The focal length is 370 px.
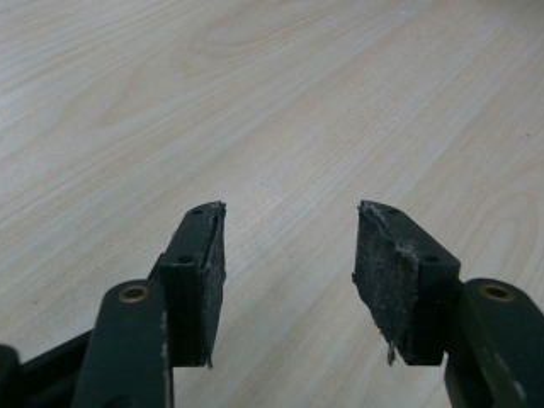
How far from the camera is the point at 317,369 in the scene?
137 millimetres

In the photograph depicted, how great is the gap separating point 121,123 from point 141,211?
53mm

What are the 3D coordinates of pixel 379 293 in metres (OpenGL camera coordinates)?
(0.025, -0.021, -0.087)

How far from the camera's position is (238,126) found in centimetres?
19.4

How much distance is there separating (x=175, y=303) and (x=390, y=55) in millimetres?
231

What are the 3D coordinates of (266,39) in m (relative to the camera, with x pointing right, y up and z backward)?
(-0.004, 0.105, -0.235)

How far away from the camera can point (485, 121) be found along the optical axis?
22.5 cm

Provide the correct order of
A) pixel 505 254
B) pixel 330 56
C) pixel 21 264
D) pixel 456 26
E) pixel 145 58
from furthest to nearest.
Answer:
pixel 456 26 > pixel 330 56 > pixel 145 58 > pixel 505 254 > pixel 21 264

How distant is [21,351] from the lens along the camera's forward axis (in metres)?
0.12

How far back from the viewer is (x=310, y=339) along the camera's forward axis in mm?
143

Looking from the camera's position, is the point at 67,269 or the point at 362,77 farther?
the point at 362,77

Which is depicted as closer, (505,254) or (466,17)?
(505,254)

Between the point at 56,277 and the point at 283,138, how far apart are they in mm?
122

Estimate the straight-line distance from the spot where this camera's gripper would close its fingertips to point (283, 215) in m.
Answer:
0.06

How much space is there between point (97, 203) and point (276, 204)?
79 mm

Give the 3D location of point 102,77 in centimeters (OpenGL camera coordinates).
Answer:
(-9.2, 6.9, -19.8)

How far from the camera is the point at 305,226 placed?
16.8 centimetres

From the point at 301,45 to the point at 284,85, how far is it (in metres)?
0.04

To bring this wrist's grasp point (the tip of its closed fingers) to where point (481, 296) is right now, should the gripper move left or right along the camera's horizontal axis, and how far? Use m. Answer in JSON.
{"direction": "right", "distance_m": 0.030}

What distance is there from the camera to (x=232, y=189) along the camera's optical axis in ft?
0.57

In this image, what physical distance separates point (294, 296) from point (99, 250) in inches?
3.22

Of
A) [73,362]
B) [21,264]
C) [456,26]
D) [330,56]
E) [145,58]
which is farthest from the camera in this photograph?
[456,26]

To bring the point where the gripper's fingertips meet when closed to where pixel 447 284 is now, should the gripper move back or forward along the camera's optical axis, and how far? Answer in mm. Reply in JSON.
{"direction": "back", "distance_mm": 43}

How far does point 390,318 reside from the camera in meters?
0.08

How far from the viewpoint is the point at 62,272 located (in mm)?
141

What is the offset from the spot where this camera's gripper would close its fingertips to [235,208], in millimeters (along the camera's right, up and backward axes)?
(-23, 6, -54)
